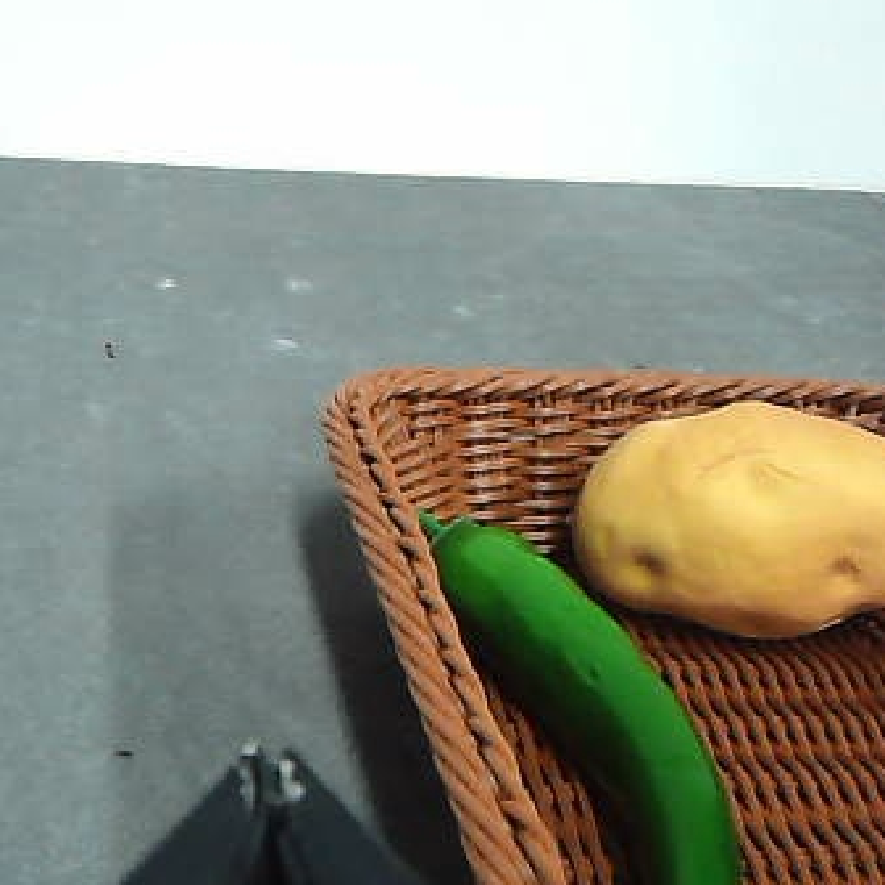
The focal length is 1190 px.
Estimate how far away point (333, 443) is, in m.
0.324
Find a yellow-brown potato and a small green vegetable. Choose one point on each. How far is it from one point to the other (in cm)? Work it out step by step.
Yellow-brown potato: pixel (751, 520), depth ≈ 31.1 cm
Small green vegetable: pixel (557, 651), depth ≈ 29.2 cm
Offset across the image ≈ 6.4 cm
Depth offset = 31.1 − 29.2 = 1.9 cm
Straight-line distance = √(offset across the image² + depth offset²) = √(6.4² + 1.9²) = 6.7 cm
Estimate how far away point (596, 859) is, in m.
0.270
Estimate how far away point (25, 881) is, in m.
0.267
